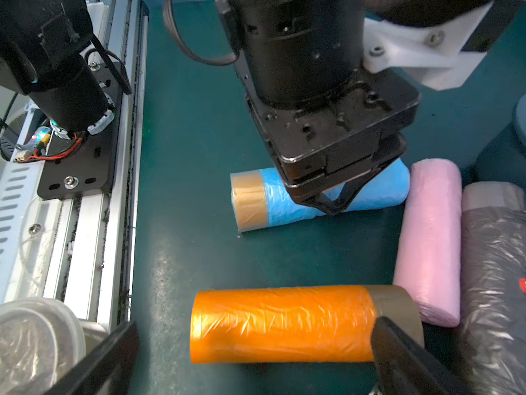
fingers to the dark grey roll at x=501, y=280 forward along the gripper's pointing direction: 0.07 m
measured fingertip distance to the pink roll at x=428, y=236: 0.17 m
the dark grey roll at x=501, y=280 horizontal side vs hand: Right
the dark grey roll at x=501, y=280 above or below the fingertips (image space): Above
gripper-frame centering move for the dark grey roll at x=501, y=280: Right 0.17 m; down 0.03 m
